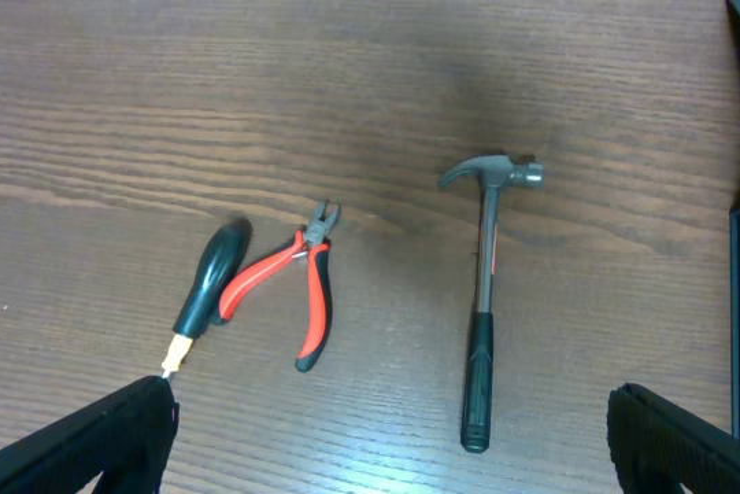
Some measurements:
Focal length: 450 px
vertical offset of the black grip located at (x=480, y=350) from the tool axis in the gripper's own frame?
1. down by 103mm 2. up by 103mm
1
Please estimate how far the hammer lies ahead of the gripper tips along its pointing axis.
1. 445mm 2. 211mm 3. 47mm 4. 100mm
2
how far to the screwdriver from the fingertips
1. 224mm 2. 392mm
1
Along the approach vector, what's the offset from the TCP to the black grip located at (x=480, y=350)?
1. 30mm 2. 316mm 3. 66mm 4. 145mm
4
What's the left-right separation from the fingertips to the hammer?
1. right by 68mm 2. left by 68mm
1
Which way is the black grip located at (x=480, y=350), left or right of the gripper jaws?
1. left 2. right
2
